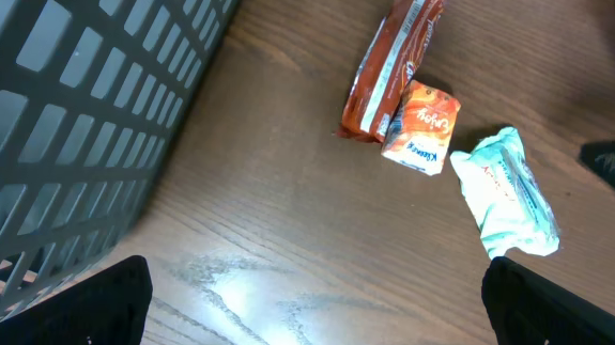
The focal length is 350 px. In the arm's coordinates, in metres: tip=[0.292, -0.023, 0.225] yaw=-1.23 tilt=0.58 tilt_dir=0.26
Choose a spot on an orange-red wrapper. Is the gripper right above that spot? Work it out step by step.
Orange-red wrapper: at (394, 56)
Spot straight below the gripper: (301, 219)
Offset right in the picture ~ 0.080 m
Offset up in the picture ~ 0.148 m
Picture right, in the arm's axes = (cos(yaw), sin(yaw)) = (cos(-1.23), sin(-1.23)) = (0.334, -0.942)
Picture up, in the arm's axes = (-sin(yaw), cos(yaw)) = (0.942, 0.334)
Move = offset right * picture right + offset up * picture up = 0.080 * (0.334, -0.942) + 0.148 * (0.942, 0.334) = (0.166, -0.026) m
Target = tip + move = (0.292, -0.023) + (0.166, -0.026) = (0.458, -0.049) m
Length of the move = sqrt(0.166**2 + (-0.026)**2) = 0.168 m
Lined up (within 0.02 m)? 0.168 >= 0.02, so no
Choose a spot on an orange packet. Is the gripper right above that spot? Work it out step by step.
Orange packet: at (423, 125)
Spot straight below the gripper: (301, 219)
Offset right in the picture ~ 0.104 m
Offset up in the picture ~ 0.085 m
Picture right, in the arm's axes = (cos(yaw), sin(yaw)) = (cos(-1.23), sin(-1.23)) = (0.334, -0.942)
Picture up, in the arm's axes = (-sin(yaw), cos(yaw)) = (0.942, 0.334)
Move = offset right * picture right + offset up * picture up = 0.104 * (0.334, -0.942) + 0.085 * (0.942, 0.334) = (0.115, -0.070) m
Target = tip + move = (0.292, -0.023) + (0.115, -0.070) = (0.407, -0.093) m
Length of the move = sqrt(0.115**2 + (-0.070)**2) = 0.135 m
Lined up (within 0.02 m)? 0.135 >= 0.02, so no
